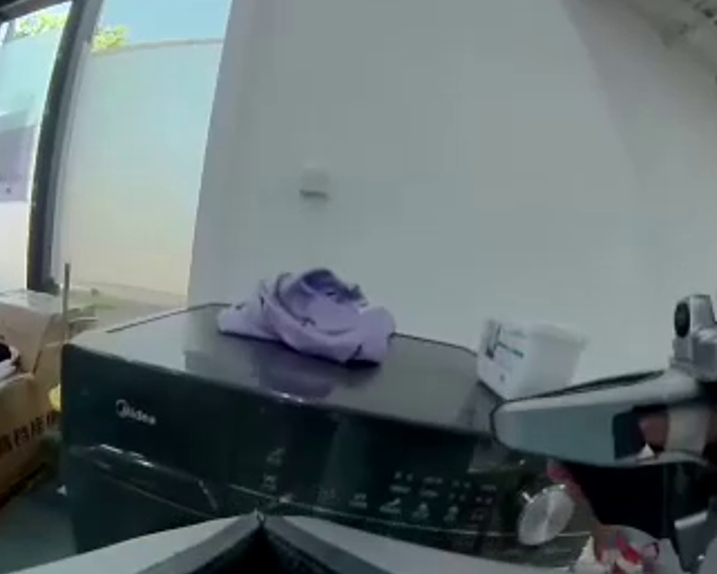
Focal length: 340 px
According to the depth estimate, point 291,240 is 108.5 cm from the camera.
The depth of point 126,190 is 127.7 cm.
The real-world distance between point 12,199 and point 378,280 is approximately 189.0 cm.
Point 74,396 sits 24.1 cm from the camera.
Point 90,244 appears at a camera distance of 126.5 cm.
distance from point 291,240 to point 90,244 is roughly 102.4 cm
